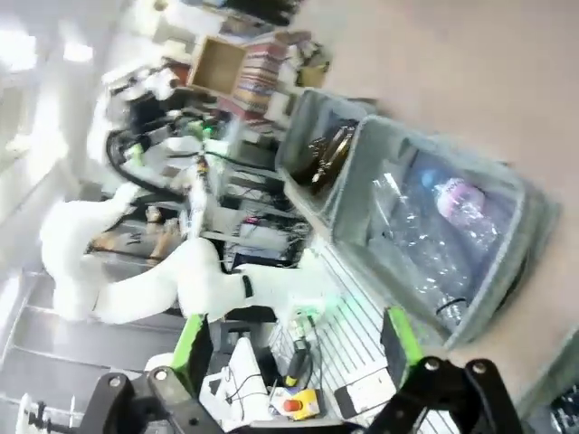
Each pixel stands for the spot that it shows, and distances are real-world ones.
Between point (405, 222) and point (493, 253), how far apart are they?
185 millimetres

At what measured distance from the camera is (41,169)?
2.957 metres

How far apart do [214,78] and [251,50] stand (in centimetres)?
32.9

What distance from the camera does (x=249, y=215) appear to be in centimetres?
230.4

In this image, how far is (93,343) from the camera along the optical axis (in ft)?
8.976

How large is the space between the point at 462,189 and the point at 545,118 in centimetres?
15.2

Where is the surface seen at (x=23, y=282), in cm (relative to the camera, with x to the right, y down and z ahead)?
(-303.0, 67.9, 276.3)

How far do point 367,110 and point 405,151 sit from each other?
0.371 feet

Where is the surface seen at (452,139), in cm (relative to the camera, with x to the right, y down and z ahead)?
(24.8, -12.6, 43.9)

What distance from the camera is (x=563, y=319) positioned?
25.1 cm

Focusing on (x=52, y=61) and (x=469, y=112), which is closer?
(x=469, y=112)

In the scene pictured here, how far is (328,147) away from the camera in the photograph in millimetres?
664

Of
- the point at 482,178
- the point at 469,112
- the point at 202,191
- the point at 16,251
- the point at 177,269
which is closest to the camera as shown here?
the point at 482,178

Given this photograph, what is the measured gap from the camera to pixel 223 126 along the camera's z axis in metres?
2.224

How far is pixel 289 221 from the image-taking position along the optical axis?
2.430 m

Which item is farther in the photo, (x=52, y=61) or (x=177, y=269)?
(x=52, y=61)

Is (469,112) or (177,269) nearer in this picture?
(469,112)

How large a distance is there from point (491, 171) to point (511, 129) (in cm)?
13.9

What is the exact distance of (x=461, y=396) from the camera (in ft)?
0.284

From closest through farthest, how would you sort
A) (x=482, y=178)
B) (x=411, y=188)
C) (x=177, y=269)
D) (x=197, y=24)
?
(x=482, y=178)
(x=411, y=188)
(x=177, y=269)
(x=197, y=24)

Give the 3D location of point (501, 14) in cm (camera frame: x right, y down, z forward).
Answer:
(33.2, -32.6, 35.1)

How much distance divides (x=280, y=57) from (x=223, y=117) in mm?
675

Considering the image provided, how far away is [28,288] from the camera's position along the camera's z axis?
8.964ft
